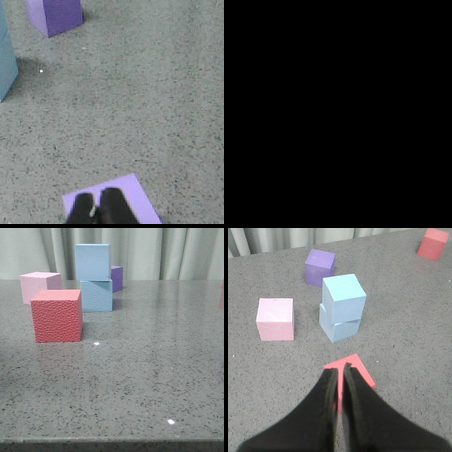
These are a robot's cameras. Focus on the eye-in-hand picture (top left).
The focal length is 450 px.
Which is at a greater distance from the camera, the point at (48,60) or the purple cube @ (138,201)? the point at (48,60)
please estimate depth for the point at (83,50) 0.611 m
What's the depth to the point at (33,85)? 0.555 m
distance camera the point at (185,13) 0.673 m
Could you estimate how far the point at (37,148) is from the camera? 0.473 m
